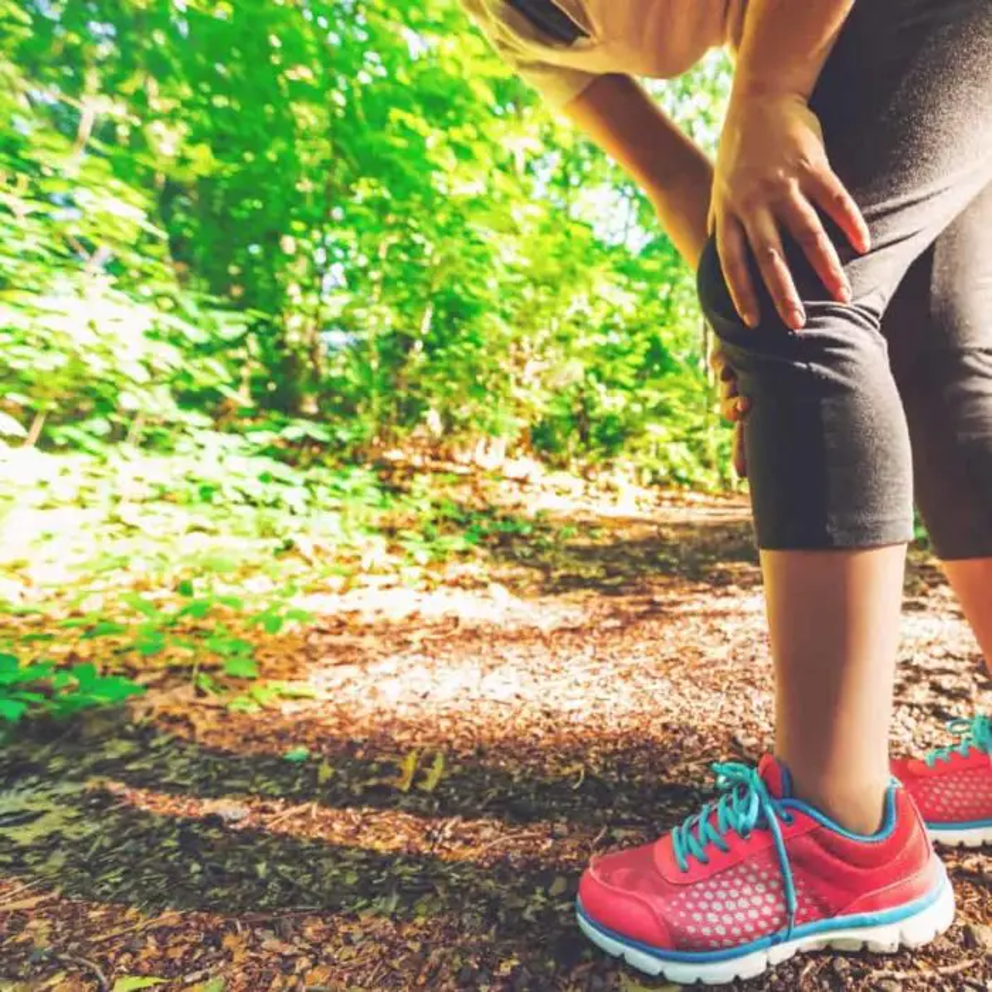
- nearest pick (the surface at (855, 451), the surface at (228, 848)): the surface at (855, 451)
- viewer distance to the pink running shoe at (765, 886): 63.3 cm
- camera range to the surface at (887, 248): 60.2 cm
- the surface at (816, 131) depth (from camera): 59.6 cm
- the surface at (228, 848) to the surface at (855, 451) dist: 63.6 cm
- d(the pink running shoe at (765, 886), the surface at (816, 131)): 52.5 cm
